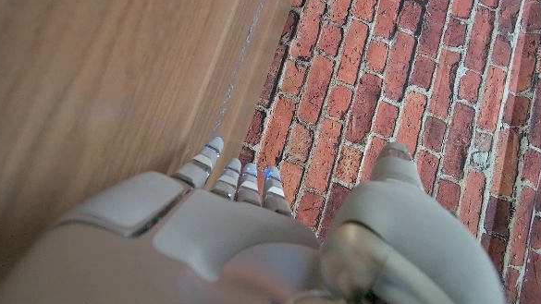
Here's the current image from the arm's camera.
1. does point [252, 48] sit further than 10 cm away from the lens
Yes.
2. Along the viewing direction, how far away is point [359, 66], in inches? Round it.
Depth: 22 in.
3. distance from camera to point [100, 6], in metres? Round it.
The depth is 0.09 m.
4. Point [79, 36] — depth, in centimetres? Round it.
The depth is 8 cm.
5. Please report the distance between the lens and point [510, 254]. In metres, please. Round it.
0.51 m.
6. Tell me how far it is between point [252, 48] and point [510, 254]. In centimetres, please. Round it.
Roughly 77 cm.
